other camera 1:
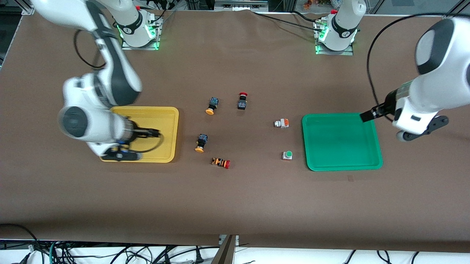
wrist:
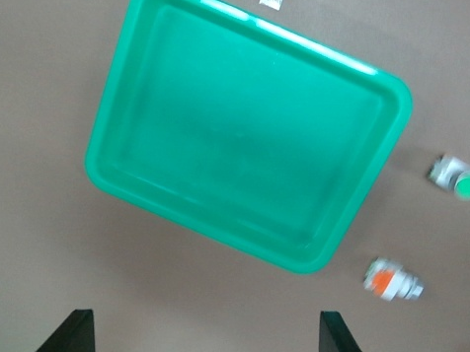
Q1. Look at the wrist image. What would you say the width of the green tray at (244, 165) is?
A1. 0.337 metres

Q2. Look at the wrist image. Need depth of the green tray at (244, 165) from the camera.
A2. 0.492 metres

